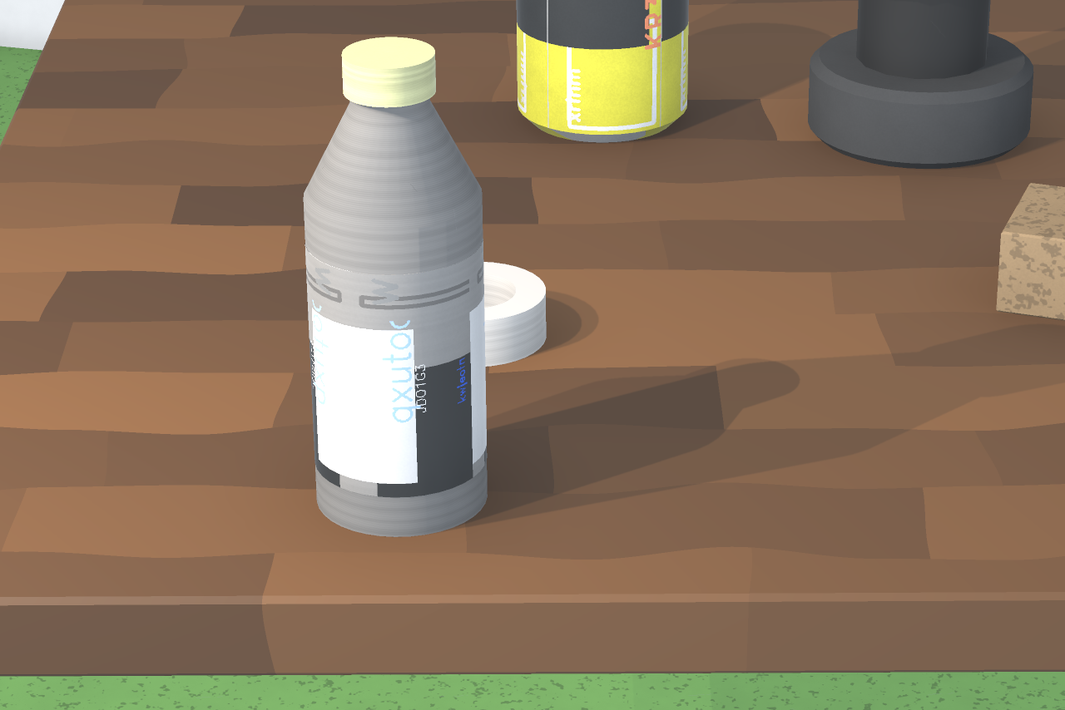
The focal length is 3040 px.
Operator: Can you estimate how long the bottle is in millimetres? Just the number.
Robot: 167
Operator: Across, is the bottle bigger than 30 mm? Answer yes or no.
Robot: yes
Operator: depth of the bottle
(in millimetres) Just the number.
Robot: 980
